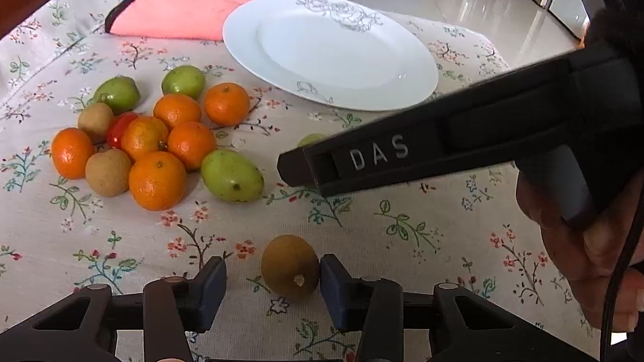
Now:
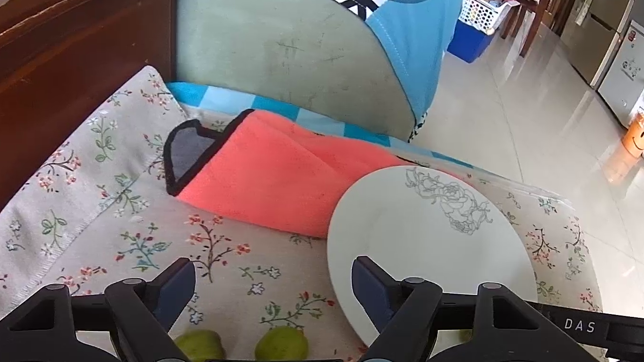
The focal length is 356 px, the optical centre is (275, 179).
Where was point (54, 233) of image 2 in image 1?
[19, 71]
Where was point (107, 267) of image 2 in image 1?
[58, 79]
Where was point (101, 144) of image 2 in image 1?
[57, 16]
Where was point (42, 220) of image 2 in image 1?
[11, 62]
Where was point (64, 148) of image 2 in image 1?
[29, 18]
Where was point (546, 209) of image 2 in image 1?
[452, 34]
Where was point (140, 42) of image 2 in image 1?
out of view
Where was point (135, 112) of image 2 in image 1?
out of view
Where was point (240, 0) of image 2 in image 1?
out of view
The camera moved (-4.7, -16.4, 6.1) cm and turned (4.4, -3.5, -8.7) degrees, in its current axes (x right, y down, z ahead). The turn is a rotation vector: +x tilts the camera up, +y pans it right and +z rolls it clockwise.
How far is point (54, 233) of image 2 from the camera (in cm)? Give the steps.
In image 1: (19, 71)
Lens distortion: too large to triangulate
Depth: about 23.8 cm
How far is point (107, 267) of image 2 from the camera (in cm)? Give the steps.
In image 1: (58, 79)
Lens distortion: too large to triangulate
Depth: about 23.5 cm
